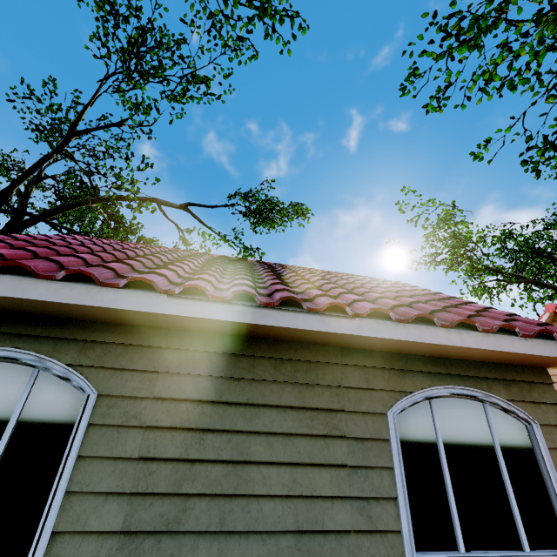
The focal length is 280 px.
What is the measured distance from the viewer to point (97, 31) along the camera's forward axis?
8.80 metres

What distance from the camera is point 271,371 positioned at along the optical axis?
309 cm

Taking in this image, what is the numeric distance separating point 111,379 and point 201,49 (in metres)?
12.9

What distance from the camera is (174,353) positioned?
299 cm

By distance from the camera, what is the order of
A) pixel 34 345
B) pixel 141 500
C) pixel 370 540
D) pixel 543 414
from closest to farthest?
pixel 141 500 < pixel 370 540 < pixel 34 345 < pixel 543 414

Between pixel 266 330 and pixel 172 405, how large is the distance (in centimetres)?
118

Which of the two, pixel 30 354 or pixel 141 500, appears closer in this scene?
pixel 141 500

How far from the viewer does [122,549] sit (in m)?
2.22

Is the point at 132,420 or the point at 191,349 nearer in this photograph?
the point at 132,420

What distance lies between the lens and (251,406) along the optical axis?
2.89 metres

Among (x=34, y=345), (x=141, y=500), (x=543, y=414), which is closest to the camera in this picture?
(x=141, y=500)

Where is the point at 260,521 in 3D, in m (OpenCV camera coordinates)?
(-0.16, 2.15, 2.46)

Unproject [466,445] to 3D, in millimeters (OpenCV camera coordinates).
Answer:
(2144, 1905, 3184)

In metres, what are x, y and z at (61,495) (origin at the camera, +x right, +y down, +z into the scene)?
(-1.78, 1.78, 2.28)

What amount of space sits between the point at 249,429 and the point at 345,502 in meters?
1.13

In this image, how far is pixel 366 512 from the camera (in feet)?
8.70

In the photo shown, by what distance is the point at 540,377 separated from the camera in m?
3.74

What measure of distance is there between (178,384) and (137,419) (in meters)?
0.46

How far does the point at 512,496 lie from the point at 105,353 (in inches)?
180

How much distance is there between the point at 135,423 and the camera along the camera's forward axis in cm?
262

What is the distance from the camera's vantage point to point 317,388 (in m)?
3.11

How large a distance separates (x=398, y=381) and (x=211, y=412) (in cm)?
217
